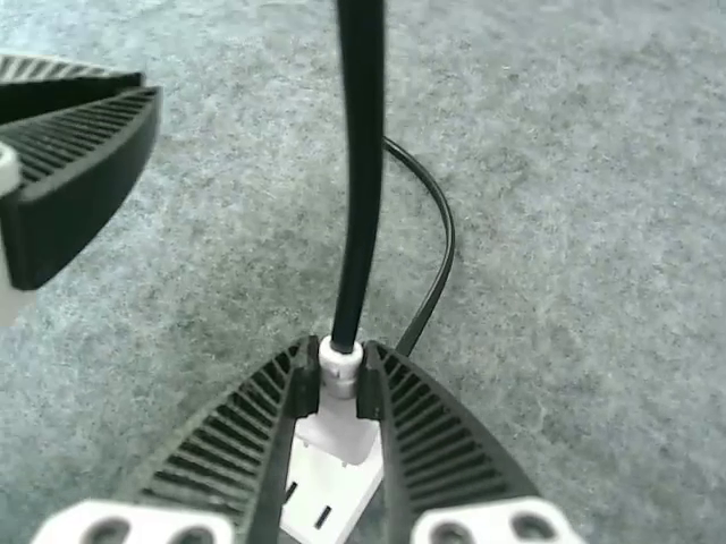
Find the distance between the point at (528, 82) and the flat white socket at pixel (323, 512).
Close to 21.9 centimeters.

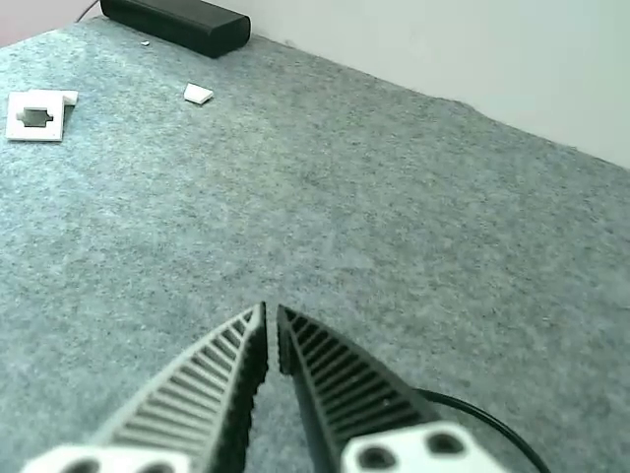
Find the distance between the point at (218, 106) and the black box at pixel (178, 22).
Close to 9.1 centimeters.

